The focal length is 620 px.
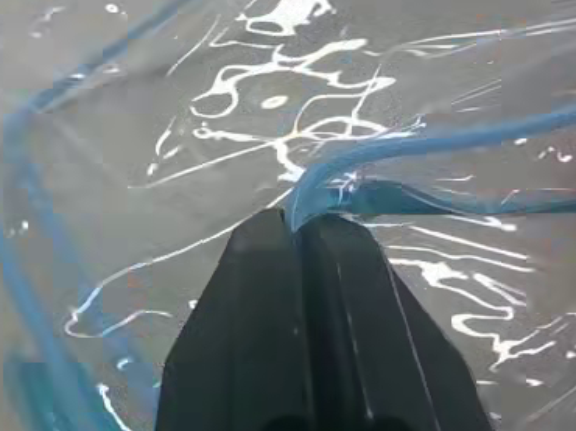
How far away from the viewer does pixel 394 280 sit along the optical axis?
7.5 centimetres

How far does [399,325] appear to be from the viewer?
0.224 feet

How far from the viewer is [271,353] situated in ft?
0.206

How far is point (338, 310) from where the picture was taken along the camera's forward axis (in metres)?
0.069

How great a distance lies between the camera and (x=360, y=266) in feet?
0.246

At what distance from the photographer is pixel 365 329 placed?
0.067 meters

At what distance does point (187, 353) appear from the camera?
0.213ft

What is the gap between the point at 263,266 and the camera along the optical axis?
0.074m

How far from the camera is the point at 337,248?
78 mm
